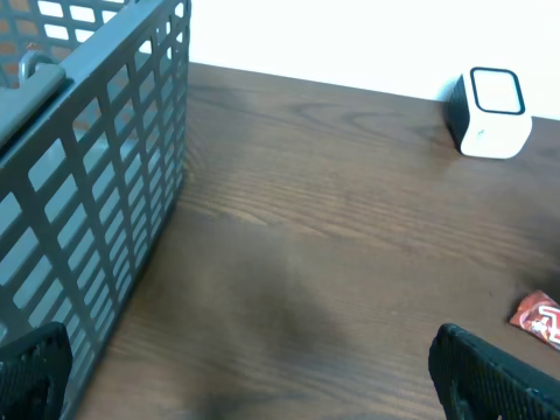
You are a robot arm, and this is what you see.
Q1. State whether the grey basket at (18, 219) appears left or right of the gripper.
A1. Hmm, left.

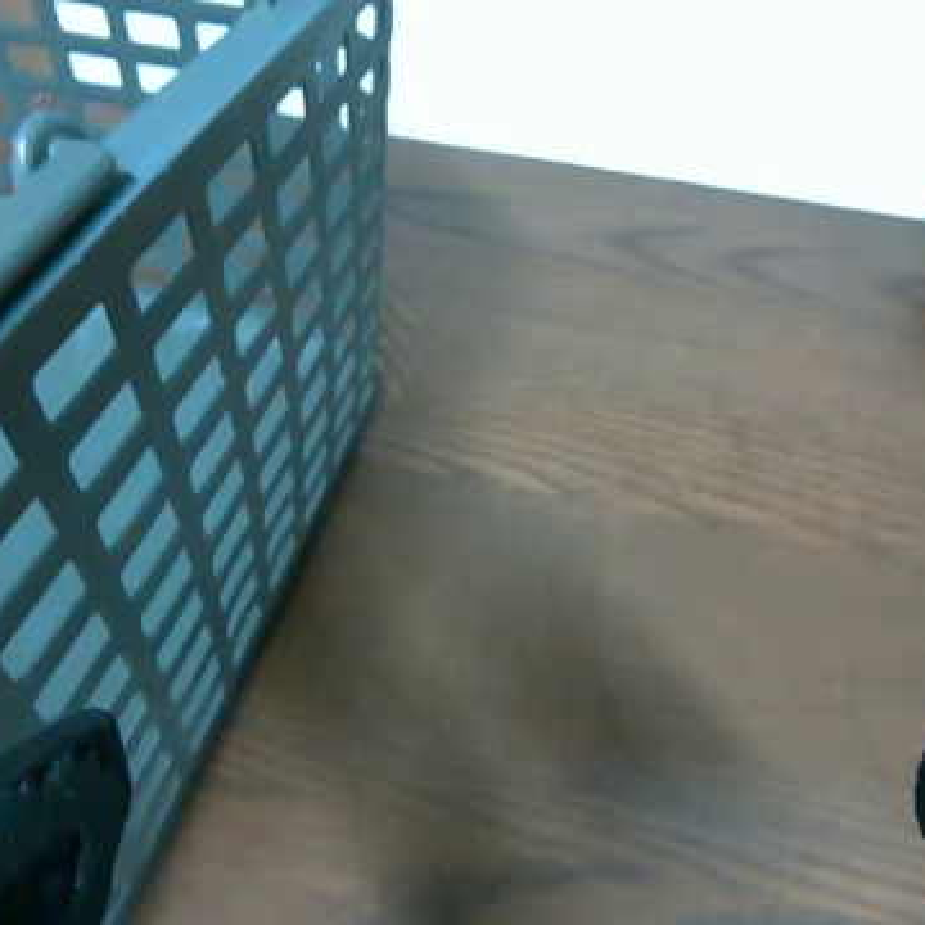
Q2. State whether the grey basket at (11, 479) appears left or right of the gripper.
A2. Hmm, left.

